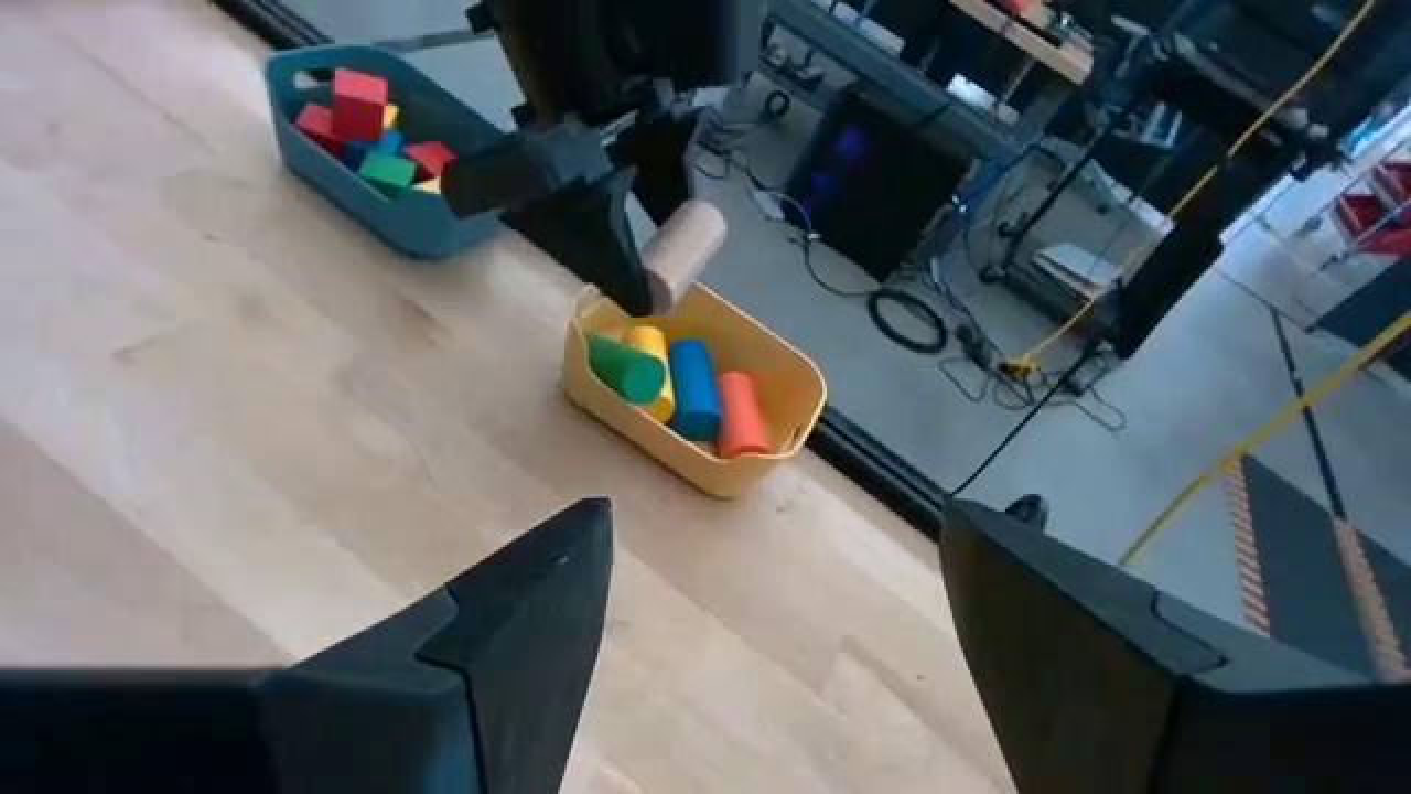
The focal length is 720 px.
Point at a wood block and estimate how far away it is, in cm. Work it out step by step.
Location: (360, 89)
Opposite edges: (360, 73), (360, 140)
Span in pixels = 140 - 73 = 67 px
Real span ≈ 4.0 cm
Depth = focal length * real span / span in pixels = 720 * 4.0 / 67 = 43.0 cm
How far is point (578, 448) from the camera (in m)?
0.417
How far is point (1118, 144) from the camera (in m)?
3.475
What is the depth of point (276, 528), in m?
0.317
